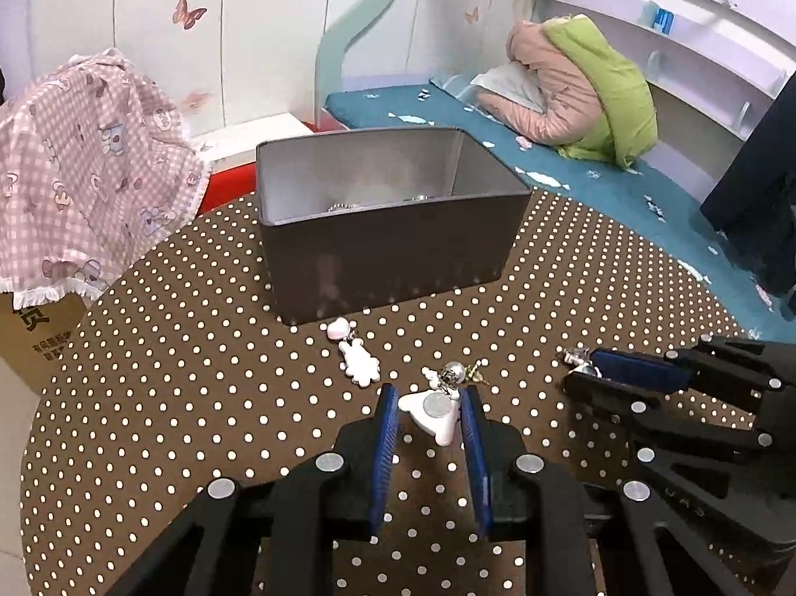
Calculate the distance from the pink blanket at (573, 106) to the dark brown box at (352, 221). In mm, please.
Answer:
Approximately 1211 millimeters
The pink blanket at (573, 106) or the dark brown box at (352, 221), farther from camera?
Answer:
The pink blanket
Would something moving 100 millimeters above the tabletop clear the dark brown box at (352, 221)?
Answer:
Yes
